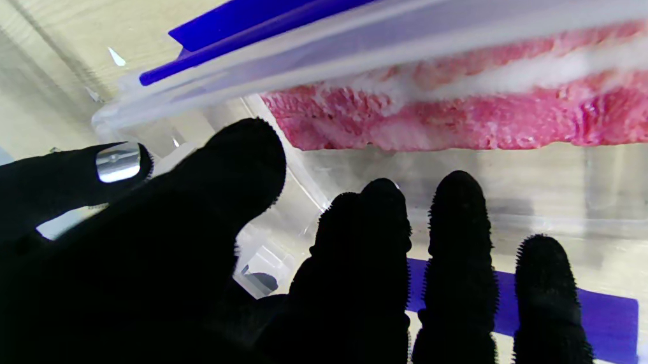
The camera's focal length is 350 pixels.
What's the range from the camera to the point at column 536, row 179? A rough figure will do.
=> About 6 in
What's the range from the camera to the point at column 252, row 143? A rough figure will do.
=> About 3 in
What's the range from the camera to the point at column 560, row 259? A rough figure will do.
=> About 4 in
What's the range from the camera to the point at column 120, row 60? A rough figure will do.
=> About 9 in
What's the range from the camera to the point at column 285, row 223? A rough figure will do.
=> About 10 in
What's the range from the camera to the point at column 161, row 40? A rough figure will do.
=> About 8 in
